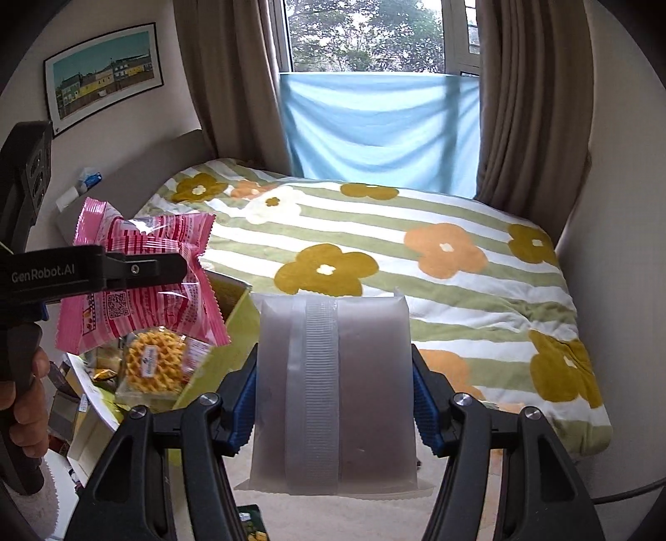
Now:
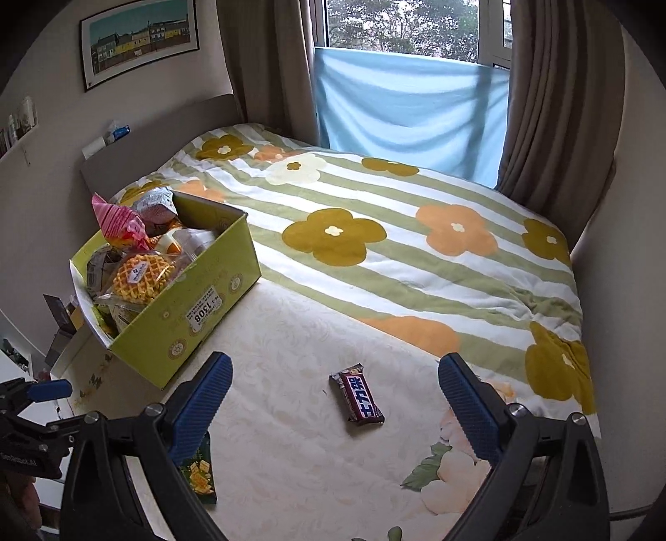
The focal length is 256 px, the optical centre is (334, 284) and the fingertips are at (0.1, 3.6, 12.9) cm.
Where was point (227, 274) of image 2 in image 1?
[241, 353]
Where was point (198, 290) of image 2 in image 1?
[216, 377]
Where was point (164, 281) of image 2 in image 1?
[180, 366]
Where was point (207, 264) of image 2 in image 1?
[222, 353]
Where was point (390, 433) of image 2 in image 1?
[427, 473]
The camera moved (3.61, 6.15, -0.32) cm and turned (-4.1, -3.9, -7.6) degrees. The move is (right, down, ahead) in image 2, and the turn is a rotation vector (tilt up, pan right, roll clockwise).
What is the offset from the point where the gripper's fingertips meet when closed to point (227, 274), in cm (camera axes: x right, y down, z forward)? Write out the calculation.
Same point in image 1: (241, 353)
Lens distortion: too large to triangulate
Depth ≈ 31.9 cm
Right of the camera ≈ -14.1 cm
Down from the camera ≈ -1.3 cm
Offset = (right, down, depth) − fingertips = (-14.1, -1.3, 31.9) − (0.1, 3.6, 12.9) = (-14.2, -4.9, 19.0) cm
Between the fingers? no
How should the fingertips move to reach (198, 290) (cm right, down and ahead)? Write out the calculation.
Same point in image 1: (216, 377)
Lens distortion: too large to triangulate
Depth ≈ 27.7 cm
Right of the camera ≈ -16.2 cm
Down from the camera ≈ 0.7 cm
Offset = (right, down, depth) − fingertips = (-16.2, 0.7, 27.7) − (0.1, 3.6, 12.9) = (-16.3, -2.9, 14.8) cm
Between the fingers? no
